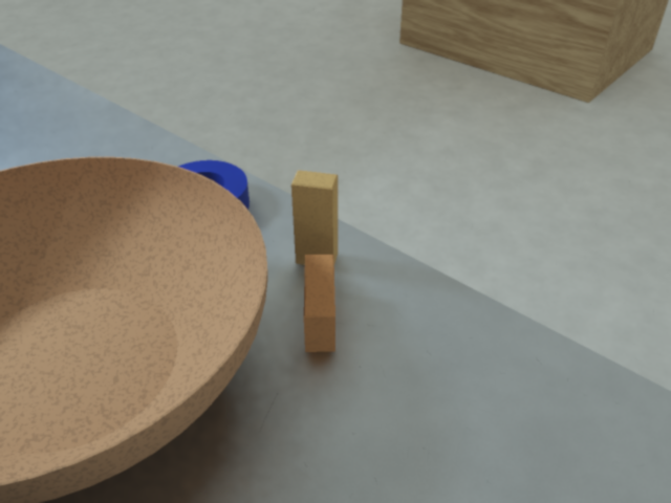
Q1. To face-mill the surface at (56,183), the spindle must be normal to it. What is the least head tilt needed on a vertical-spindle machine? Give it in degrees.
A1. 75

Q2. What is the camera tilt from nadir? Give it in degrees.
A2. 50

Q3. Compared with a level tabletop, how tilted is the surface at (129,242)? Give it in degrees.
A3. 34

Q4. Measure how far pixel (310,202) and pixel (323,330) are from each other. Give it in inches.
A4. 3.2

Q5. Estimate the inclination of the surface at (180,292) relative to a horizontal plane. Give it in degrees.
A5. 28

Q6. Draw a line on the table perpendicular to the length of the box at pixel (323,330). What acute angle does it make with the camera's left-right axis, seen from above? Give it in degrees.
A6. 1

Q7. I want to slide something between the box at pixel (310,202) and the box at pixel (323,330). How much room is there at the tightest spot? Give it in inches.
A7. 0.7

